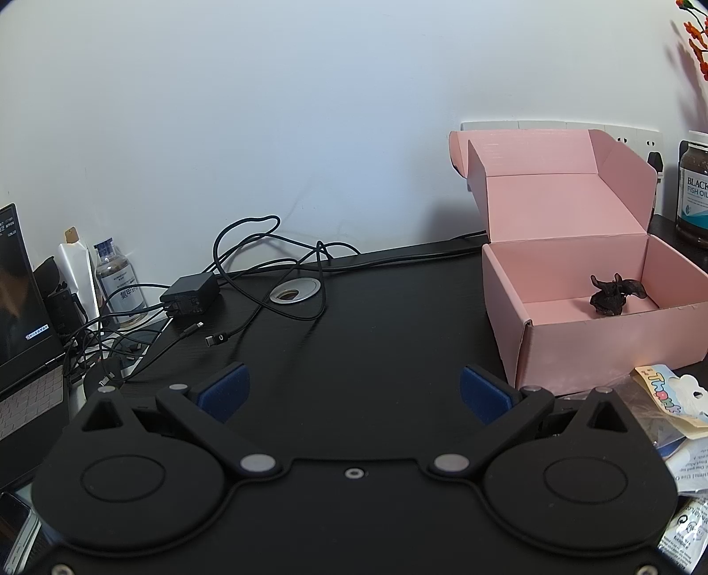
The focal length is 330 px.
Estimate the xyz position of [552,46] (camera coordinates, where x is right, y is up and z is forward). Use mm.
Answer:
(291, 356, 321)

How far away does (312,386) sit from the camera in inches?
8.85

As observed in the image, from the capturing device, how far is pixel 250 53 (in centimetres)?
34.6

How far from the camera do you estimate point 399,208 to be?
0.43m

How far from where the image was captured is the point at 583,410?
0.07 metres

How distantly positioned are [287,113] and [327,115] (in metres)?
0.05

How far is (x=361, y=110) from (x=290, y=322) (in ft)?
0.91

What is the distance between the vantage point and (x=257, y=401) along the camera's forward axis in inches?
8.53

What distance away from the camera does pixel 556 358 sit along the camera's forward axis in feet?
0.50

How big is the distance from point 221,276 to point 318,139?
0.23 m

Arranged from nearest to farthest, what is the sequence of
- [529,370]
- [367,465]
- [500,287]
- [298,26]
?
[367,465] → [529,370] → [500,287] → [298,26]

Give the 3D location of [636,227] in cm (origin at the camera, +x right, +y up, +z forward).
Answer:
(25.4, 5.6, 21.4)

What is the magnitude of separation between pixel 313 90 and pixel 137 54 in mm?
303

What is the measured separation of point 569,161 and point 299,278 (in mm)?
339

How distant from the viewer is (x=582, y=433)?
6.1 centimetres

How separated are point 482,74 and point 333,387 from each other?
1.386 feet

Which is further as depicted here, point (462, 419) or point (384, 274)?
point (384, 274)

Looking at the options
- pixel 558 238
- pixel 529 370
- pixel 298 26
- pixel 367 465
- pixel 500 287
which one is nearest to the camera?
pixel 367 465

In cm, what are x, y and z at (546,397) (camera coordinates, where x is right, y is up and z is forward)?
(5.7, -3.2, 8.2)

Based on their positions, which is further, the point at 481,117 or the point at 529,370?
the point at 481,117

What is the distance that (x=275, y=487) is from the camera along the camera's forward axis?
0.173ft

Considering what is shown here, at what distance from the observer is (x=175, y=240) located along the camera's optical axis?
45.3cm

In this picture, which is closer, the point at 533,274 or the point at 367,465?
the point at 367,465
